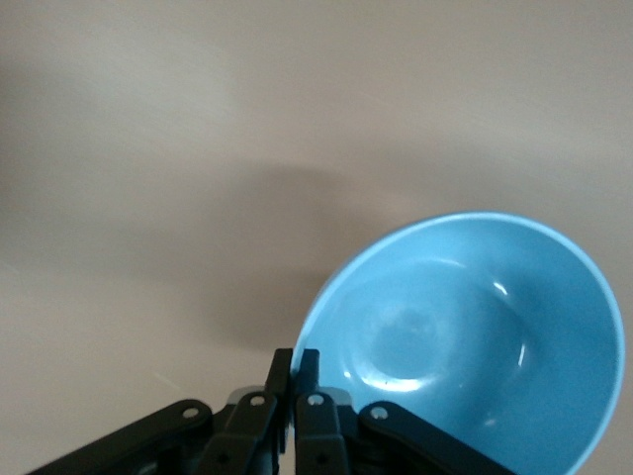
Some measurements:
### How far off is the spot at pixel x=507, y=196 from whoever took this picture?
0.254 m, roughly.

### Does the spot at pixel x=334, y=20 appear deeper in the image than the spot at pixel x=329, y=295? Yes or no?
Yes

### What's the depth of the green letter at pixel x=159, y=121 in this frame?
No green letter in view, so I can't say.

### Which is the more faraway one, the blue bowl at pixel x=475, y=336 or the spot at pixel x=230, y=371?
My answer is the spot at pixel x=230, y=371.

